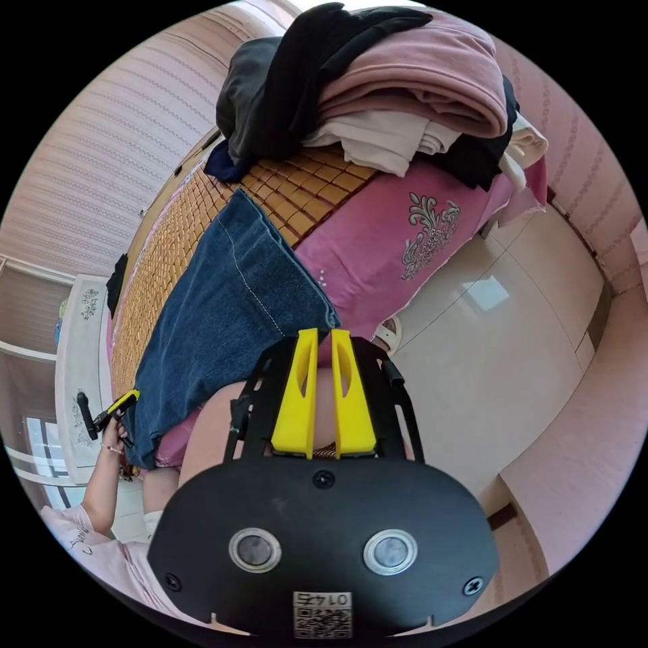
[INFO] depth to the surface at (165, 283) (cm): 39.5
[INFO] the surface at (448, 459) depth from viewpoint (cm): 55.2
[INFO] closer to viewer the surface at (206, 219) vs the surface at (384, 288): surface at (384, 288)
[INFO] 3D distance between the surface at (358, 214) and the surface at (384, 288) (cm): 11.6
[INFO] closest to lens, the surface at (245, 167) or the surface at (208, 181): surface at (245, 167)
